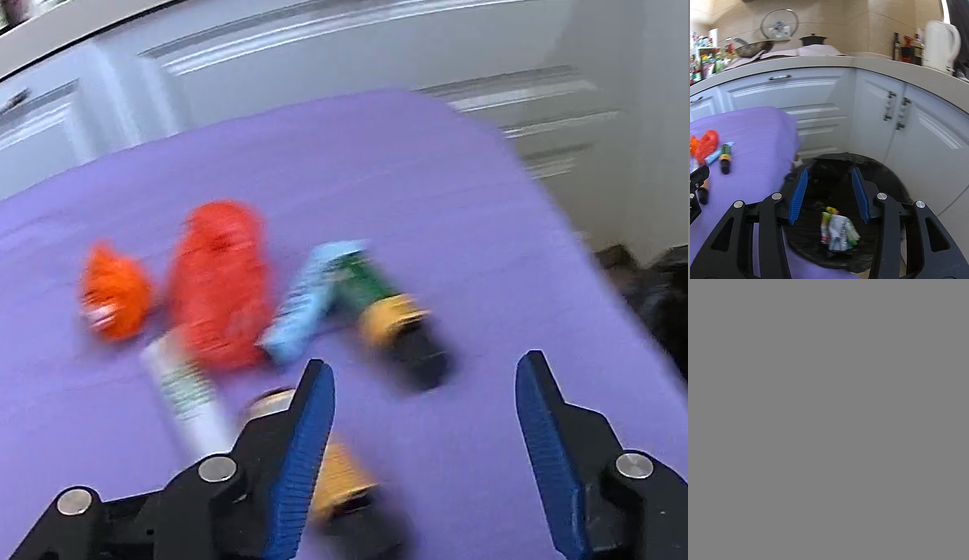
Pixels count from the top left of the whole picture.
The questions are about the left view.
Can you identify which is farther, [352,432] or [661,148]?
[661,148]

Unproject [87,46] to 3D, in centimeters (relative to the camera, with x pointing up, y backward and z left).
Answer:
(31.2, -58.2, 37.4)

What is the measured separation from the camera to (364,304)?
0.666 ft

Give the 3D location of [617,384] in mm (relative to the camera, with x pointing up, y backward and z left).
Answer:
(-40, -160, -98)

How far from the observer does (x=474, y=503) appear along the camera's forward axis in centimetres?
14.7

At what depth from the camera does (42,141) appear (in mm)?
662

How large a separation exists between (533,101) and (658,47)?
0.223 meters

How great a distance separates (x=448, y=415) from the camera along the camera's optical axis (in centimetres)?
17.5

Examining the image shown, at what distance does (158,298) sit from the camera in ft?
0.884

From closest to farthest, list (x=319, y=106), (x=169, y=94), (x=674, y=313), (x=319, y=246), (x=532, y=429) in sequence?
1. (x=532, y=429)
2. (x=319, y=246)
3. (x=674, y=313)
4. (x=319, y=106)
5. (x=169, y=94)

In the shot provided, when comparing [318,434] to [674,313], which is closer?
[318,434]

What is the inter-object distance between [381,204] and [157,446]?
0.177 metres

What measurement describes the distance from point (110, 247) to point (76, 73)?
1.461ft

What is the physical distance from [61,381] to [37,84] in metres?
0.583

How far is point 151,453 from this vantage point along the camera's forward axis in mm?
192

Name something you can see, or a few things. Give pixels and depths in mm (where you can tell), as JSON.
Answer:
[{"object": "thin white tube", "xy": [188, 402], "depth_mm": 193}, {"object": "crumpled red plastic wrapper", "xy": [218, 295], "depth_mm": 207}, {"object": "smaller orange wrapper", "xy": [115, 295], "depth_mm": 231}, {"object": "pale blue flat tube", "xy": [307, 308], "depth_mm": 217}, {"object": "purple cloth-covered table", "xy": [8, 475]}, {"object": "black cap", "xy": [420, 358], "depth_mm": 178}]

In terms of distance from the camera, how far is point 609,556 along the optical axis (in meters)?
0.060

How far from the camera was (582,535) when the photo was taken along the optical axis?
6.3cm
